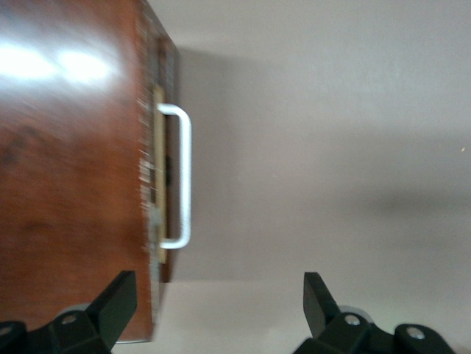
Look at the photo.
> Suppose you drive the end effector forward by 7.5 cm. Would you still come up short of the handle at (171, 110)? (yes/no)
yes
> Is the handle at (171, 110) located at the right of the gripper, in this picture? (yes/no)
no
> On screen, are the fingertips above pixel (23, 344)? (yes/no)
yes
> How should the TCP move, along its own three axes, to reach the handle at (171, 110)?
left by 6.3 cm / up by 12.5 cm / forward by 15.7 cm
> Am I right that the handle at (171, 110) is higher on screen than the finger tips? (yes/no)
yes
